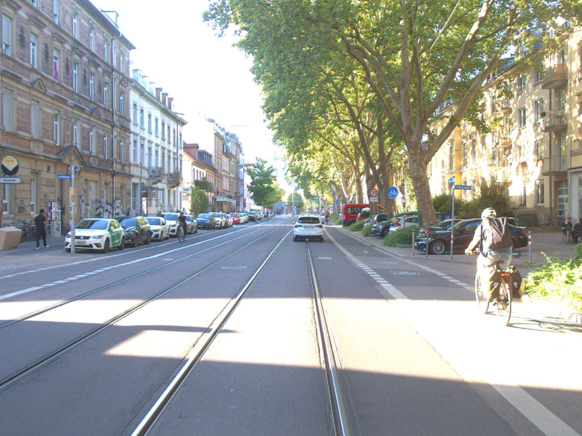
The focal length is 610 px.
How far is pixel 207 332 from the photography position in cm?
811

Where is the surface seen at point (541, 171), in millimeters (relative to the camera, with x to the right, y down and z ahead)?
(18052, -3215, 43619)

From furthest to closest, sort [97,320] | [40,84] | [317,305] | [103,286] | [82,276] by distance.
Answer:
1. [40,84]
2. [82,276]
3. [103,286]
4. [317,305]
5. [97,320]

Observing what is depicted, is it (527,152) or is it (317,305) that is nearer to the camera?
(317,305)

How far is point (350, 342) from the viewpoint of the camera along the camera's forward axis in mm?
7253

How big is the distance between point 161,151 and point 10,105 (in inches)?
1331

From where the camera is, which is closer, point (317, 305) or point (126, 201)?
point (317, 305)

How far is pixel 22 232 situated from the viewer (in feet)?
94.3

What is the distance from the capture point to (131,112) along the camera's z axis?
177 feet

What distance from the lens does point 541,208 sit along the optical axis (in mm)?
43522

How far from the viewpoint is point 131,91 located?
2133 inches

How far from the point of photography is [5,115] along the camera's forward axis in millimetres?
31608

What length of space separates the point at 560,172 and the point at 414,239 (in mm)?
15066

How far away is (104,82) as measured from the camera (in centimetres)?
4707

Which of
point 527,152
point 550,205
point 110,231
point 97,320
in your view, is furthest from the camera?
point 527,152

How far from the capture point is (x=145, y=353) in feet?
22.6

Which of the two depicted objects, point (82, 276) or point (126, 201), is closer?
point (82, 276)

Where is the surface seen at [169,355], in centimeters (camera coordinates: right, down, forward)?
(-133, 144, 677)

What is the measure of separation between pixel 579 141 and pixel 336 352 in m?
35.6

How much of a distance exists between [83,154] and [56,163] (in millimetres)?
4665

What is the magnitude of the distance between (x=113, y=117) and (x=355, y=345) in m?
45.2

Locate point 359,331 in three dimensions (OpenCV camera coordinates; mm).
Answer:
(905, 1419, 8057)

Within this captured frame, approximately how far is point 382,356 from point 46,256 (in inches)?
841
